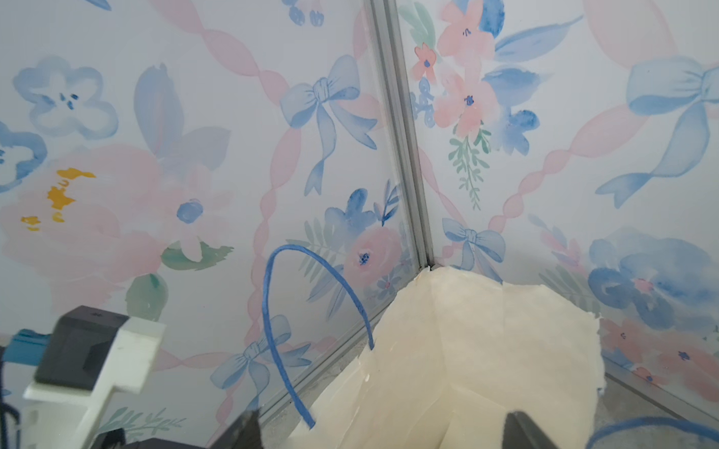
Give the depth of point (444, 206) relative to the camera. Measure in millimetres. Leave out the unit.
664
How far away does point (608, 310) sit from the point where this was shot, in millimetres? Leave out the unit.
464
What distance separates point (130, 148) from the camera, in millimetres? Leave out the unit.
400
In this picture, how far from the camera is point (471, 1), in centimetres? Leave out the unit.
43.0
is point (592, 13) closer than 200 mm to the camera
No.
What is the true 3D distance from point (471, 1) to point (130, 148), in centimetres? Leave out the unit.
43.4
